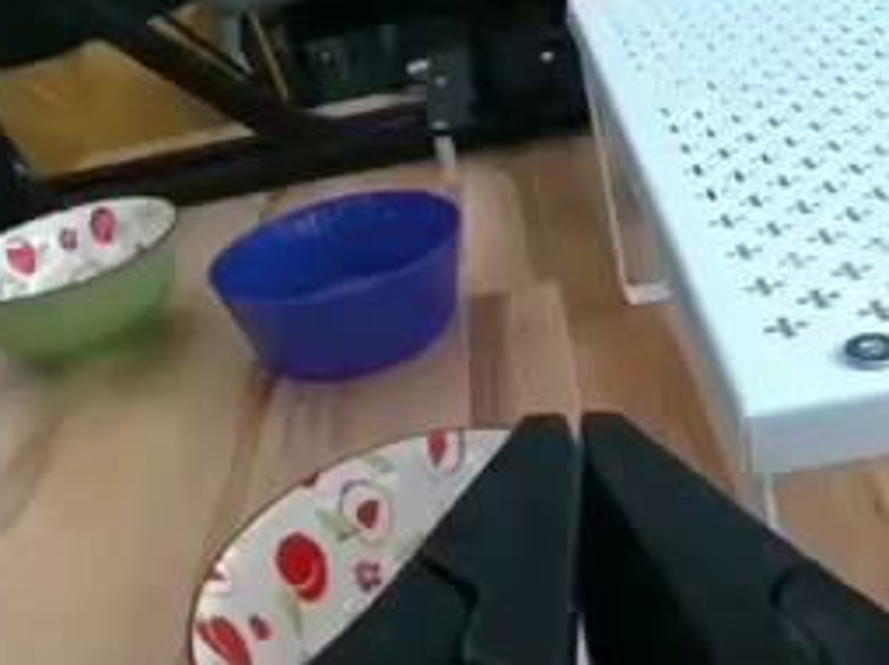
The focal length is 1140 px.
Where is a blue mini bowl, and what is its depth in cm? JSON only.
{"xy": [320, 302], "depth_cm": 47.4}
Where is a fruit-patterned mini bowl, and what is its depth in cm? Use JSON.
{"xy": [61, 309], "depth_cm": 52.8}
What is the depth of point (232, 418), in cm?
49.0
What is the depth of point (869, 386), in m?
0.170
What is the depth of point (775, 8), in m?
0.383
